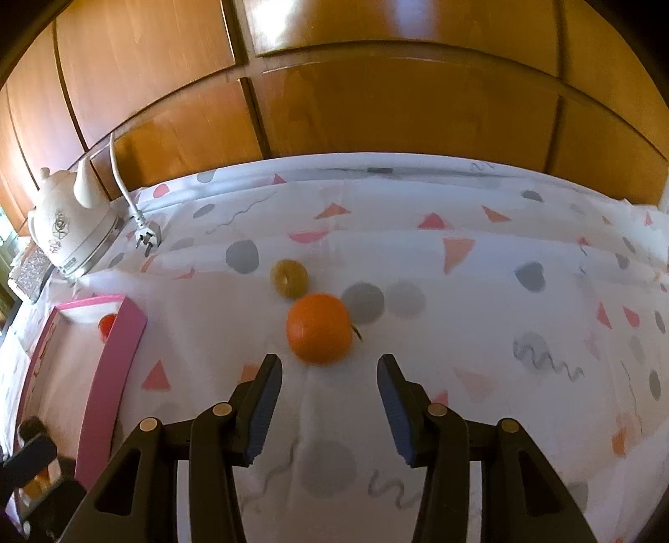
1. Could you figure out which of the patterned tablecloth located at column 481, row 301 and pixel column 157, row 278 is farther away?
My answer is pixel column 157, row 278.
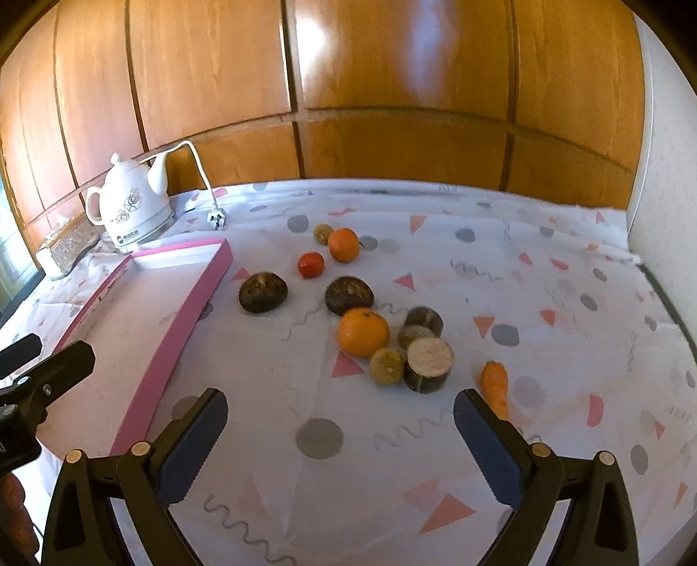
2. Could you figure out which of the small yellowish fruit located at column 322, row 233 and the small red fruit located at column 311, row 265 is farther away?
My answer is the small yellowish fruit.
